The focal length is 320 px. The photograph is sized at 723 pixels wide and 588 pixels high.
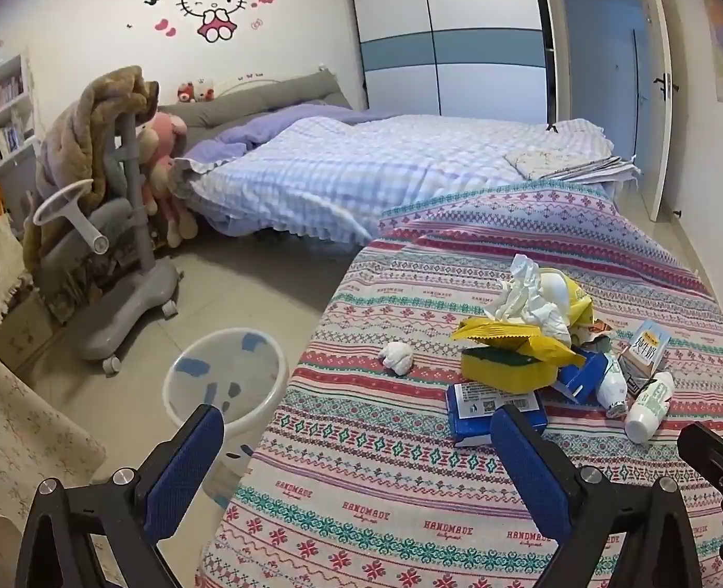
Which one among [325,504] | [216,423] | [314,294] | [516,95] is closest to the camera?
[216,423]

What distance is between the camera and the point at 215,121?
1.458 metres

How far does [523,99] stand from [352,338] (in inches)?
89.34

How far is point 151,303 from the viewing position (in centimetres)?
100.8

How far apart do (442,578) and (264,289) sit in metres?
1.066

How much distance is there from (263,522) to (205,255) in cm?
145.9

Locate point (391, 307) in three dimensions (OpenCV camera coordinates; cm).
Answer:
(4.0, 1.8, 43.6)

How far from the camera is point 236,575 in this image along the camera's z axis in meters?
0.172

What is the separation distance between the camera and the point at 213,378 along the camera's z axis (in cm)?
47.2

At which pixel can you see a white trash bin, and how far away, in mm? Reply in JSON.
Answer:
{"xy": [228, 375], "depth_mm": 488}

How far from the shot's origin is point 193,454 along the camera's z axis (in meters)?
0.077

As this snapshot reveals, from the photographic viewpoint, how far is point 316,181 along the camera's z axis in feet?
2.639

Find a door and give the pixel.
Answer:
(608, 69)

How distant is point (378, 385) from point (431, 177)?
1.549ft

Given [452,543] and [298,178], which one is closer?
[452,543]

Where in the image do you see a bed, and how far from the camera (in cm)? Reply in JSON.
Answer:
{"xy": [369, 172], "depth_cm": 71.3}

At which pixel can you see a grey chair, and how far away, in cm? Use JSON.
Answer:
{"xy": [109, 222], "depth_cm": 76.6}

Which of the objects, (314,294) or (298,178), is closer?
(298,178)

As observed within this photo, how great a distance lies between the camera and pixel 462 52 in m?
1.811

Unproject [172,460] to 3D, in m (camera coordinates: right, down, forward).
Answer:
(-0.052, 0.044, 0.067)

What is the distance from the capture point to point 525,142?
0.904 metres
